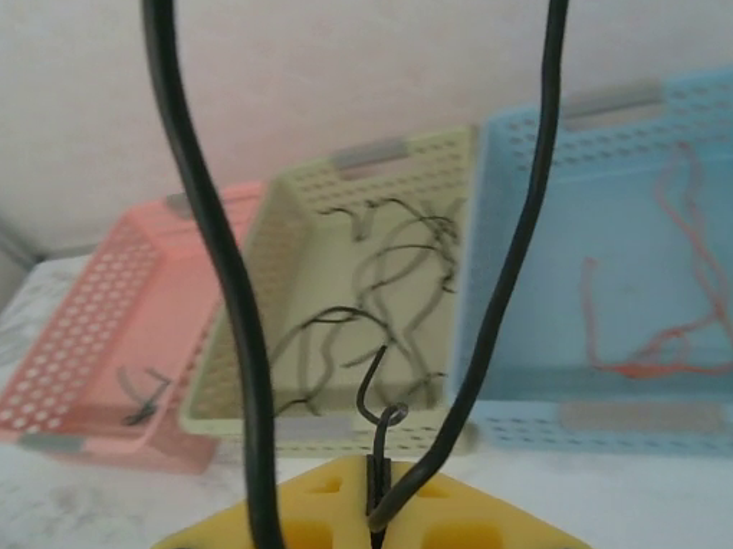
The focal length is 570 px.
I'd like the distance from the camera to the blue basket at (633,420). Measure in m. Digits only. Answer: 0.29
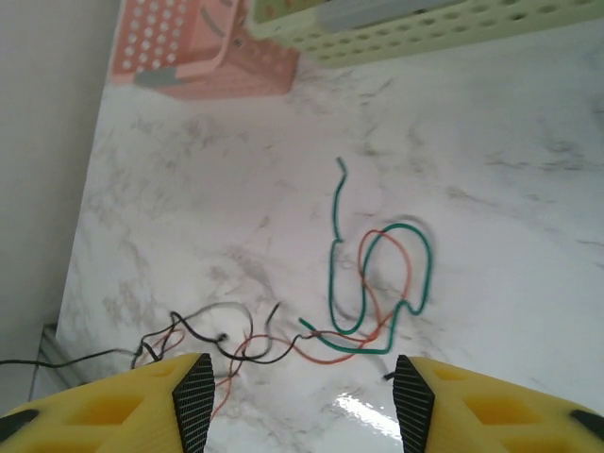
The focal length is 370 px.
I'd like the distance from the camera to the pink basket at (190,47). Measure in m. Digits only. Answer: 0.46
